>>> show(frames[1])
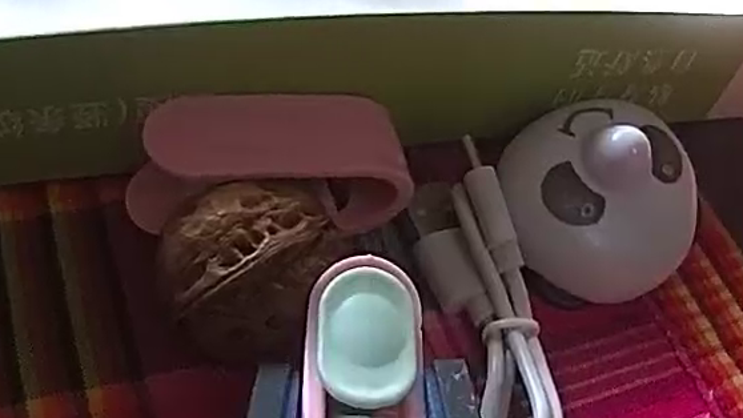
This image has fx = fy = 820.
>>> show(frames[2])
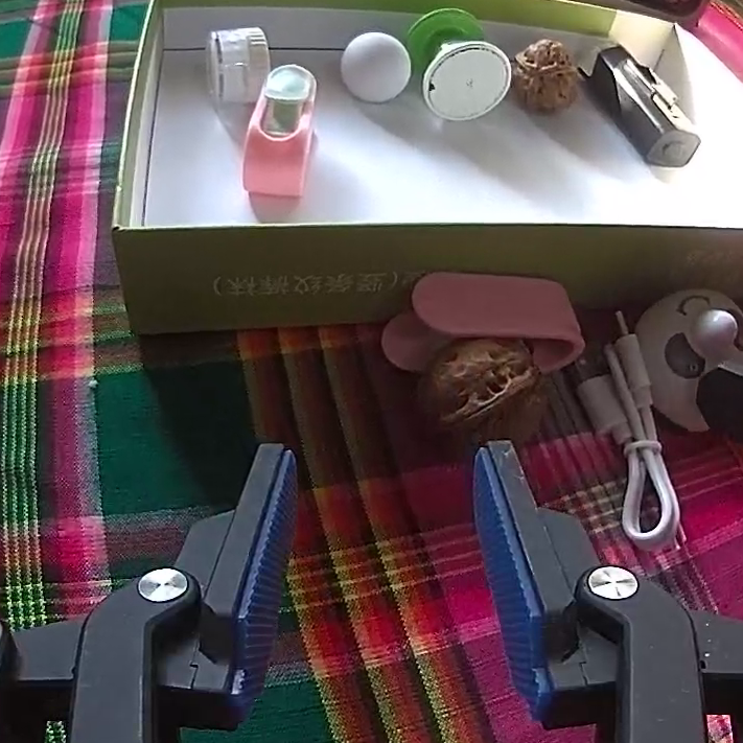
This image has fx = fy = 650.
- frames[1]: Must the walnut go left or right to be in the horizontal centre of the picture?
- right
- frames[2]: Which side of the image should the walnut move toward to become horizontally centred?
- left
